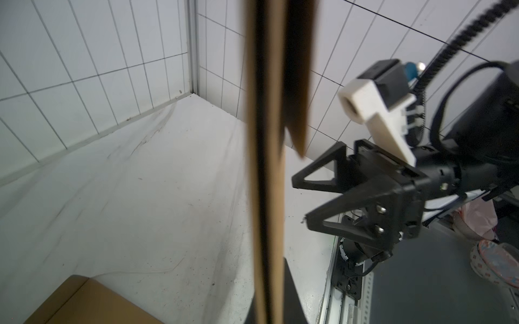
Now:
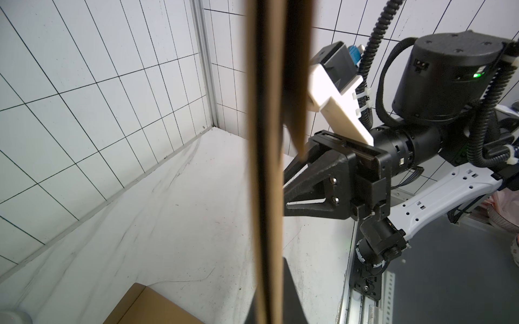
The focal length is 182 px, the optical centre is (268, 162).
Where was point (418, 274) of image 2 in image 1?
[393, 274]
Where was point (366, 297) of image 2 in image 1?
[347, 296]
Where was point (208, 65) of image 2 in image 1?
[194, 16]
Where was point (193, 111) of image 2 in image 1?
[170, 69]
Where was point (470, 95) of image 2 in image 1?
moved
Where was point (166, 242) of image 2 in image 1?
[122, 223]
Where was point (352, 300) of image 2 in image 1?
[333, 298]
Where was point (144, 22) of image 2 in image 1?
out of view
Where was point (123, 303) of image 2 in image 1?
[52, 300]
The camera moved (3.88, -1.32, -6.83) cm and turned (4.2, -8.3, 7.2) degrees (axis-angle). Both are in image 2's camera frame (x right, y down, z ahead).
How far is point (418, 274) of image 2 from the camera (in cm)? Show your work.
In image 1: (393, 274)
Lens distortion: small, but non-square pixels can throw off triangulation
Depth ~ 46.9 cm
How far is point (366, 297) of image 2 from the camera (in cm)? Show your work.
In image 1: (347, 296)
Lens distortion: small, but non-square pixels can throw off triangulation
Depth ~ 42.8 cm
